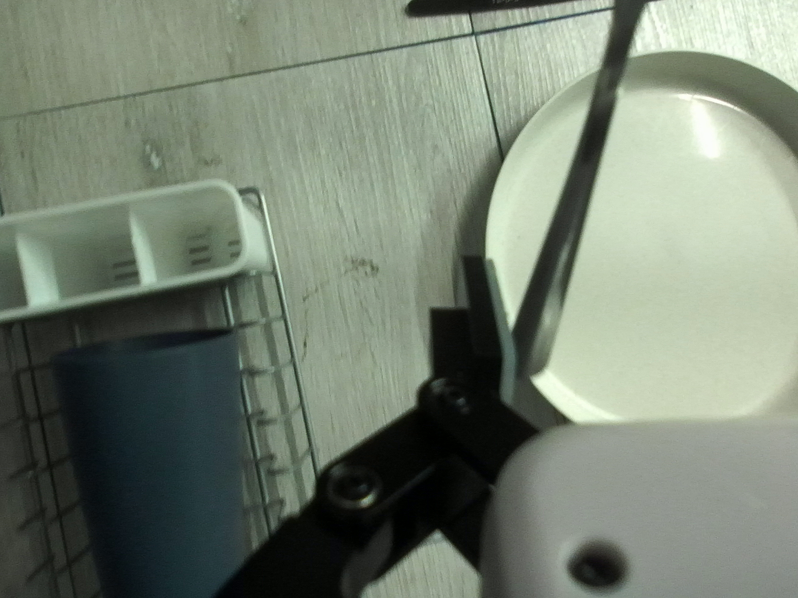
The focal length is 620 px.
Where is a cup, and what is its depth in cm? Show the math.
Pixel: (148, 459)
Edge pixels: (74, 473), (241, 461)
Apparent span = √((241 - 74)² + (473 - 461)²) = 167 px
Physical span ≈ 7.8 cm
Depth = focal length × physical span / apparent span = 620 × 7.8 / 167 = 29.0 cm
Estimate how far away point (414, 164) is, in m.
0.397
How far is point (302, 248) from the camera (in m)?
0.390
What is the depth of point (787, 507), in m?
0.069
